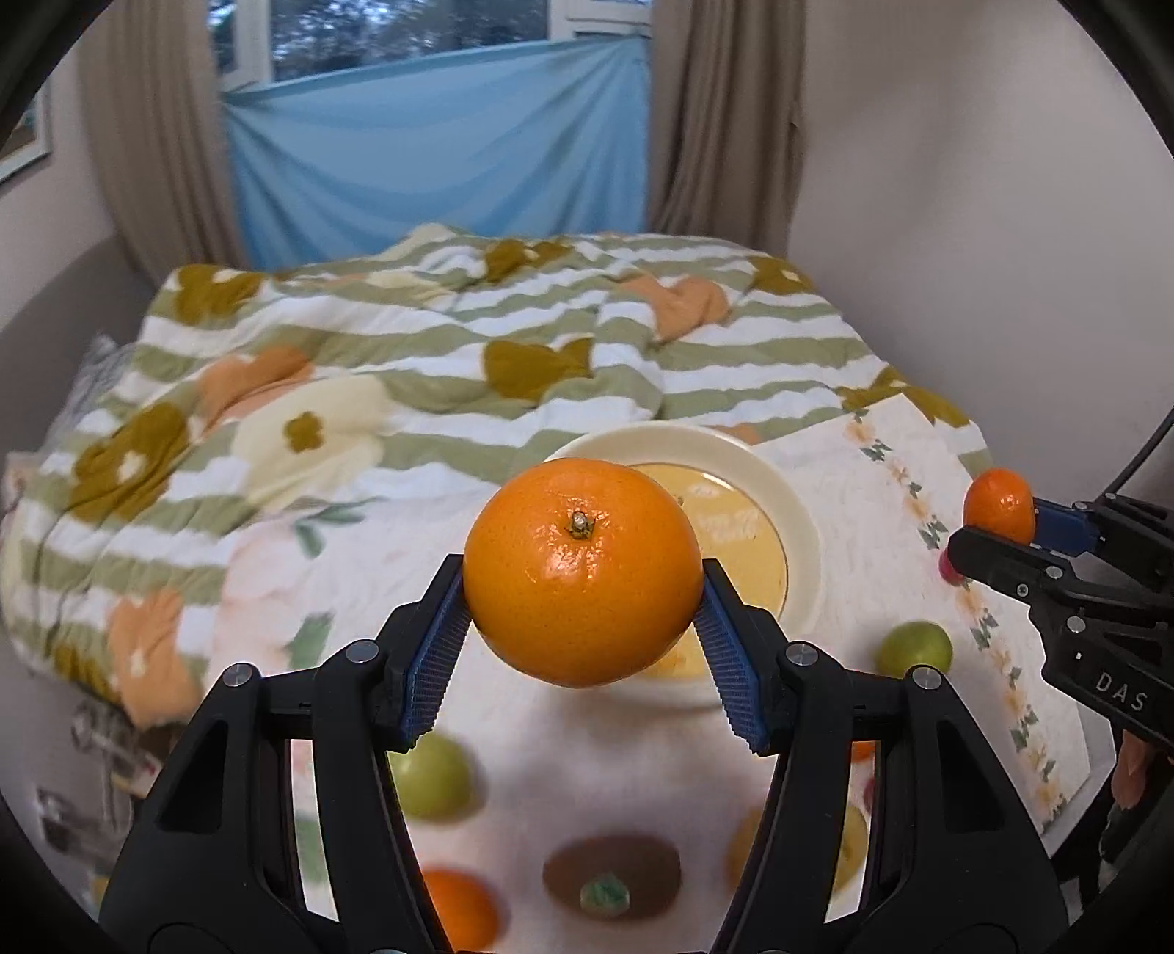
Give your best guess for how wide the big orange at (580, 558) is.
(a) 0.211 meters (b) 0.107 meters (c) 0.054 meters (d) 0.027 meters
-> c
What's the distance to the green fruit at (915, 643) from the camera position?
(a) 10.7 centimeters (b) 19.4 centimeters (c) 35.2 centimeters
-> b
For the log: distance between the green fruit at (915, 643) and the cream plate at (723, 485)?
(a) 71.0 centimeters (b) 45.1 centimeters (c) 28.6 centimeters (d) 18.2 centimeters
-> d
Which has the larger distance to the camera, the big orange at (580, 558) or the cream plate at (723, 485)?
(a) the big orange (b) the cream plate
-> b
